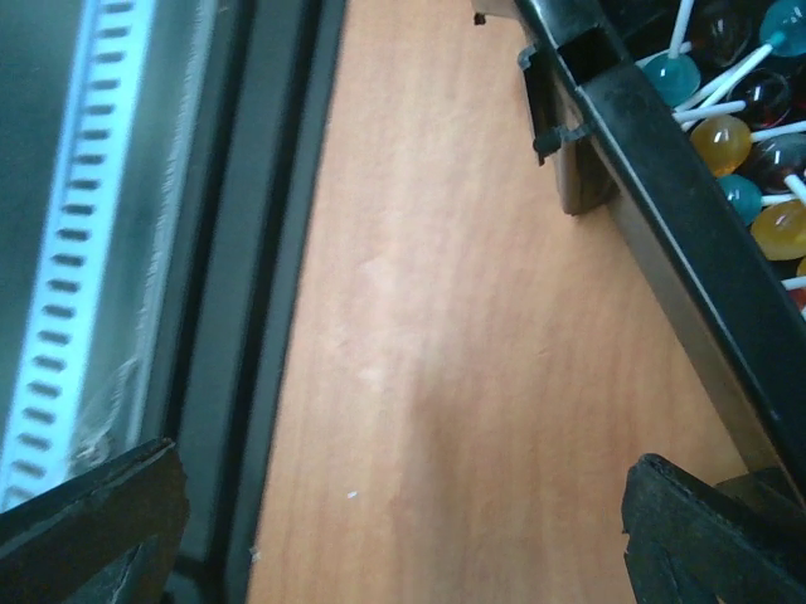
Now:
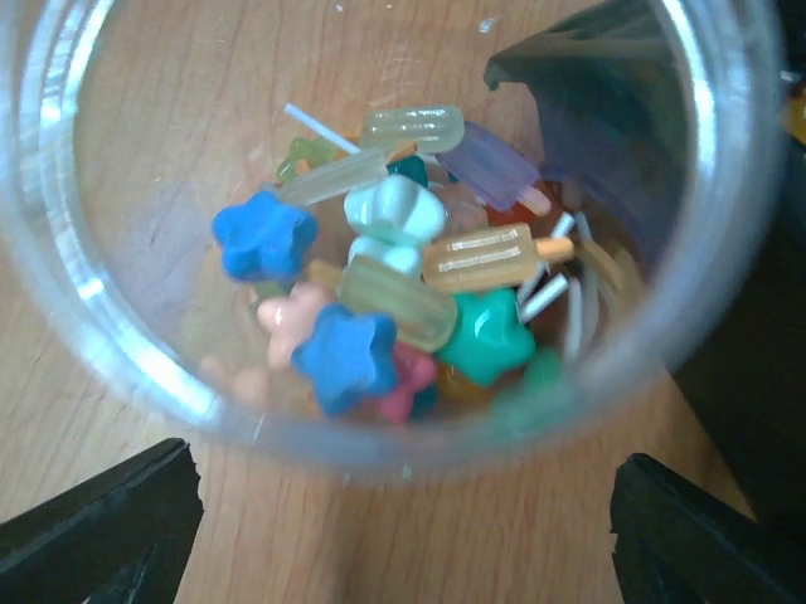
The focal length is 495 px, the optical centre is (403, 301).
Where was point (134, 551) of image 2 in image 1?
on the gripper
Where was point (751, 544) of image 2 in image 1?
on the gripper
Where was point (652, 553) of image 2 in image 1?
on the gripper
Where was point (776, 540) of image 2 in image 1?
on the gripper
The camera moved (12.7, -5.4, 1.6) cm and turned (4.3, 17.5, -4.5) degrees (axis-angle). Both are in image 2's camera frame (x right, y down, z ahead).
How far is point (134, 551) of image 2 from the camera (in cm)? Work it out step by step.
Match in image 1: it moves with the camera, so can't triangulate
Estimated depth ~ 7.4 cm
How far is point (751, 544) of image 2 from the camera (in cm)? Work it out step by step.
Match in image 1: it moves with the camera, so can't triangulate
Estimated depth ~ 6.0 cm
